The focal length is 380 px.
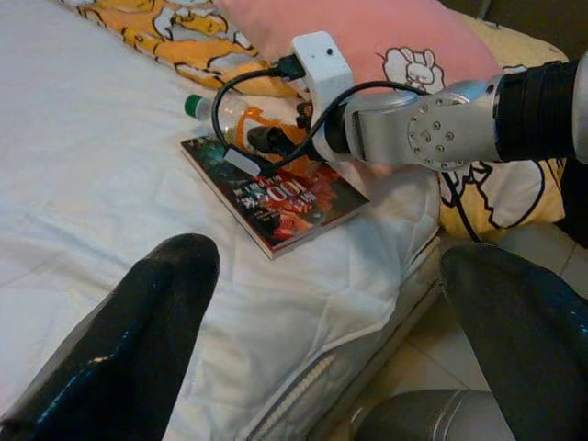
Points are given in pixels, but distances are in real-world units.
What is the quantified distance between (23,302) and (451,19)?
1.894 feet

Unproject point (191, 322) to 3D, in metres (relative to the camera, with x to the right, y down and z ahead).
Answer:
(-0.025, 0.023, 0.086)

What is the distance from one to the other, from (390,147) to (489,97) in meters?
0.082

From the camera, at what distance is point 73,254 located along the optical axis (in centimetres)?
34.6

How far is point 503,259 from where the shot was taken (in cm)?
8.8

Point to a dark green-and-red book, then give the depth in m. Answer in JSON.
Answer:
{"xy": [277, 197], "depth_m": 0.424}

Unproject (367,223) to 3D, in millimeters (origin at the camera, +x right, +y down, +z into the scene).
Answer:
(84, 3, 449)

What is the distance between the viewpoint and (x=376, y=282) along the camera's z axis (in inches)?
16.51

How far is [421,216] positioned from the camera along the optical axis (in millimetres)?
512

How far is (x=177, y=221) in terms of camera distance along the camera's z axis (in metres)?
0.391

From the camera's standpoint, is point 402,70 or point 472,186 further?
point 472,186

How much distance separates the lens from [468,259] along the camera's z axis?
0.303 ft

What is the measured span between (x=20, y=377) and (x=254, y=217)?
0.763 feet

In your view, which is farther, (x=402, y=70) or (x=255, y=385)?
(x=402, y=70)

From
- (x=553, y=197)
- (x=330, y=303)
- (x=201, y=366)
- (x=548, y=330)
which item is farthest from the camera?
(x=553, y=197)

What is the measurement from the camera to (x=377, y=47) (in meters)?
0.457

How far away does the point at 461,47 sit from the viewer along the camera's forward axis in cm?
47.6

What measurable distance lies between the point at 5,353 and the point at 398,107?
35.1 centimetres
